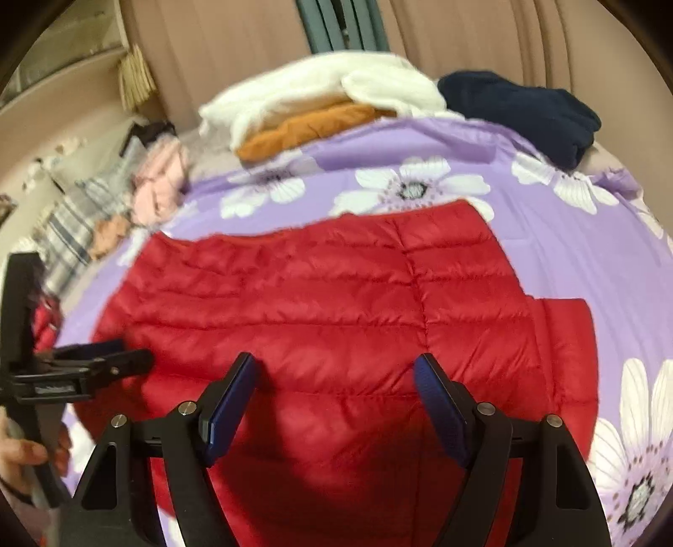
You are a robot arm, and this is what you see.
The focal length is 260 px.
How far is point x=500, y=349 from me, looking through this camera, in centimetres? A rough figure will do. About 11 cm.
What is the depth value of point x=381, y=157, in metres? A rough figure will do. About 0.41 m from the camera.
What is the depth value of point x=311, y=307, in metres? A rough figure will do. Somewhere near 0.13 m.
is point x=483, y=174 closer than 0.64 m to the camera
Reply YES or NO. YES.
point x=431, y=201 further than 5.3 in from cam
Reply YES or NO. YES.
